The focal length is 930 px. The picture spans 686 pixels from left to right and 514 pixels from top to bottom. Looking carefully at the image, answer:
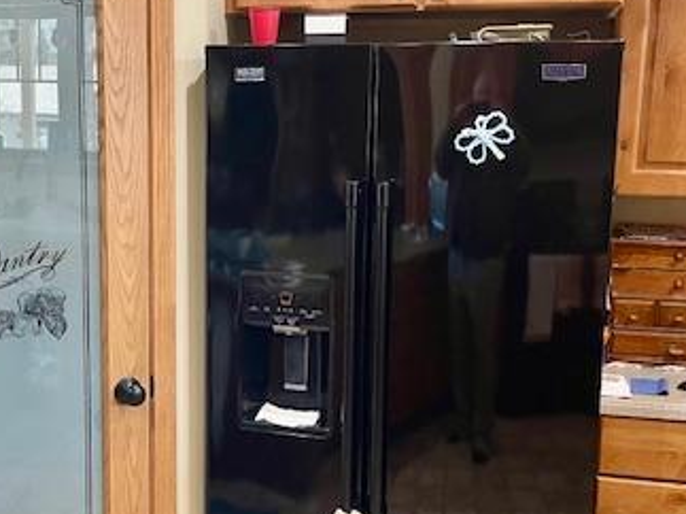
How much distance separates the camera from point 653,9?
261 centimetres

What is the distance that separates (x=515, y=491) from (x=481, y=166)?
2.61 ft

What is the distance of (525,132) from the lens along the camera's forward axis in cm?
219

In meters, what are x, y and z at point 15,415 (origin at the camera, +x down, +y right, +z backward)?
(0.39, -0.80, -2.21)

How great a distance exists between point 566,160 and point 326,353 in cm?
72

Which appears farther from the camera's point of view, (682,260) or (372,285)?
(682,260)

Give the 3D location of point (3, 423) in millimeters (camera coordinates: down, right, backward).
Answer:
(408, -830, -2192)

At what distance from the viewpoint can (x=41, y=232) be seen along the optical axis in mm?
2188

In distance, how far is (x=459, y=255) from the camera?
223 cm

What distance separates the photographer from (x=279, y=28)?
2.56 m

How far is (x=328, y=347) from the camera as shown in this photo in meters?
2.29

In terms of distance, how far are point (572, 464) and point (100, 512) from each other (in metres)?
1.19

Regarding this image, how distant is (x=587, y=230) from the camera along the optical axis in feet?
7.25

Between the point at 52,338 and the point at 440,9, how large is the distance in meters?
1.31

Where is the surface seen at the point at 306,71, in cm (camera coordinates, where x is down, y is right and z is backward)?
(-44, -9, -222)

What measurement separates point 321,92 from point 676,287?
3.99ft

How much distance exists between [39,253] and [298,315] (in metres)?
0.65

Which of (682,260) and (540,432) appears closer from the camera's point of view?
(540,432)

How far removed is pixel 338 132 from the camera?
7.30 ft

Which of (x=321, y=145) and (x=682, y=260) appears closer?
(x=321, y=145)

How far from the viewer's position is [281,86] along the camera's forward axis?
7.31ft
